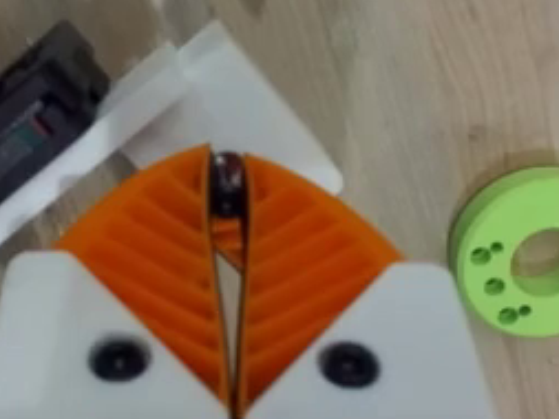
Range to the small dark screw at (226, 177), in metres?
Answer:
0.165 m
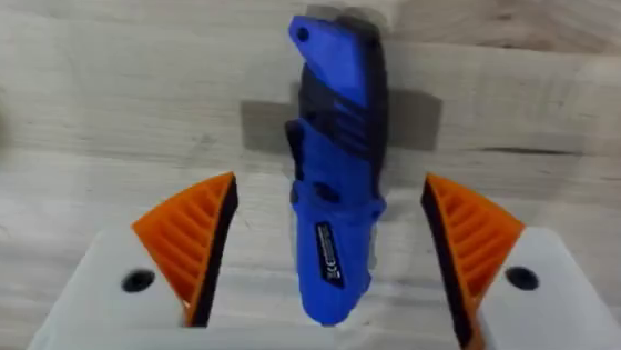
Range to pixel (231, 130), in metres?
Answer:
0.258 m
